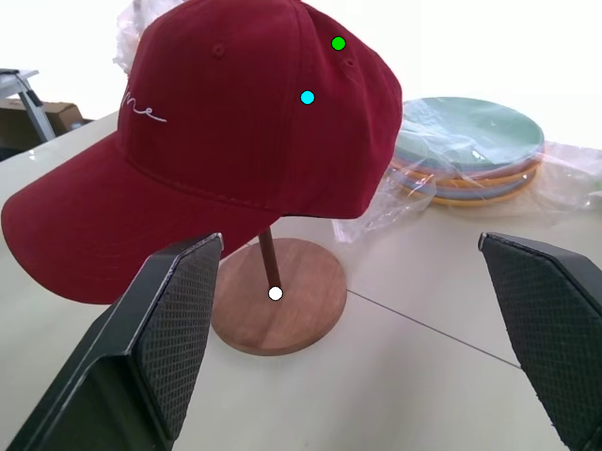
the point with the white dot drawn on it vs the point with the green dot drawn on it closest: the point with the green dot drawn on it
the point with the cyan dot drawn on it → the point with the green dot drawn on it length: 3.9 centimetres
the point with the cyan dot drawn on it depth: 17.6 centimetres
